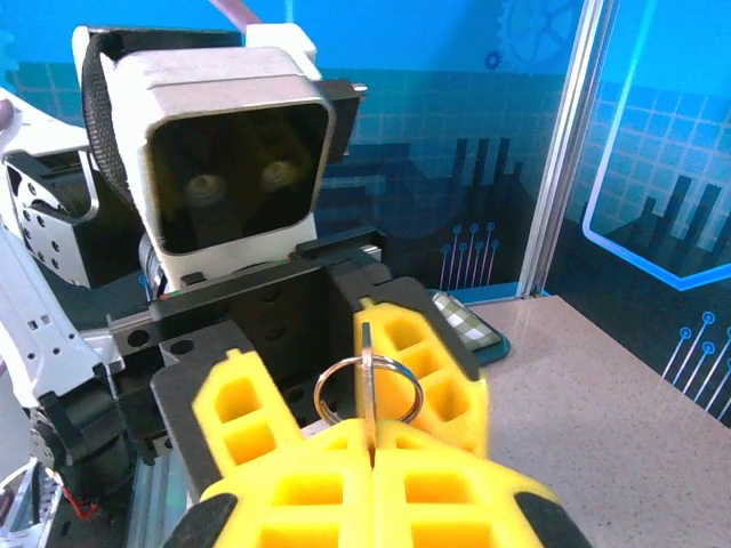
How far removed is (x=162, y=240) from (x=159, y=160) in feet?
0.09

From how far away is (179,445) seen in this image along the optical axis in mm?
96

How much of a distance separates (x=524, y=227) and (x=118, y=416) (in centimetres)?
77.7

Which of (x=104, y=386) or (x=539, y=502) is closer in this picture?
(x=539, y=502)

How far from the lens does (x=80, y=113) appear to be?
58.7 cm

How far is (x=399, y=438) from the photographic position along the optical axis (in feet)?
0.27

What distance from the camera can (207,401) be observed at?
10.4cm

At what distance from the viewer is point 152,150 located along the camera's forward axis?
89 millimetres

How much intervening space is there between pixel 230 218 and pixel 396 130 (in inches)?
25.91

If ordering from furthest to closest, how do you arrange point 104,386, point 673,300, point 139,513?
point 673,300, point 139,513, point 104,386

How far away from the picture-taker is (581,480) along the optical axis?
52.6cm

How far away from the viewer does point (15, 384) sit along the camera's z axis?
0.39m

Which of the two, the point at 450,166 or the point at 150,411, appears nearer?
the point at 150,411

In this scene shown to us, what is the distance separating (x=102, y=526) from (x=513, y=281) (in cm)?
82.5

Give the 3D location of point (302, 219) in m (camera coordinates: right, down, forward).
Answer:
(-0.019, -0.018, 0.134)

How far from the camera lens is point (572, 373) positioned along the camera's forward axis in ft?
2.28

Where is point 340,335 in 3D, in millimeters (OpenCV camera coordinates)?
(-9, 19, 148)
